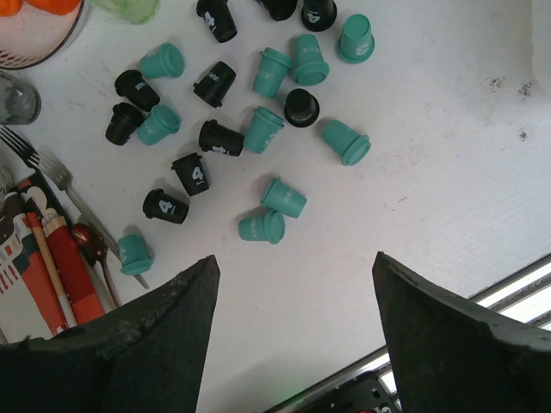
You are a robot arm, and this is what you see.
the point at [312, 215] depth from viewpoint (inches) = 14
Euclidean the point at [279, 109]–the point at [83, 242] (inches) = 11
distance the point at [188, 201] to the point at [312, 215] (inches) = 6
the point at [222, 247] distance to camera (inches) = 15
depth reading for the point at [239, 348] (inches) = 16
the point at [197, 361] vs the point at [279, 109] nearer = point at [197, 361]
